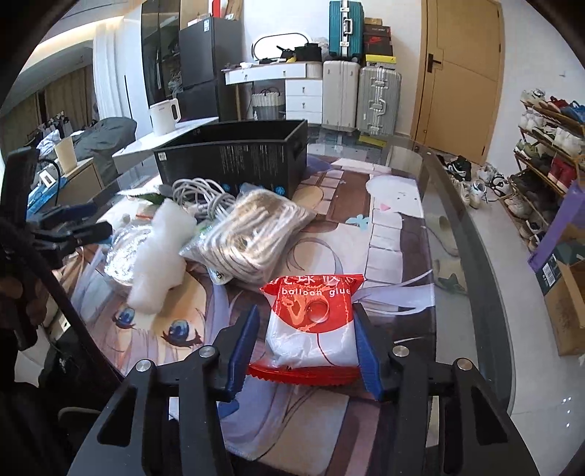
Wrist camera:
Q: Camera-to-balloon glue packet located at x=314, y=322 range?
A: ~0.103 m
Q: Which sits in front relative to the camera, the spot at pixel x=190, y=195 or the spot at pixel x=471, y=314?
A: The spot at pixel x=471, y=314
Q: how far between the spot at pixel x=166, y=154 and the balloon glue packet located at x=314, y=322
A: ~0.251 m
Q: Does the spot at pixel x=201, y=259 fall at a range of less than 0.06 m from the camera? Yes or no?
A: No
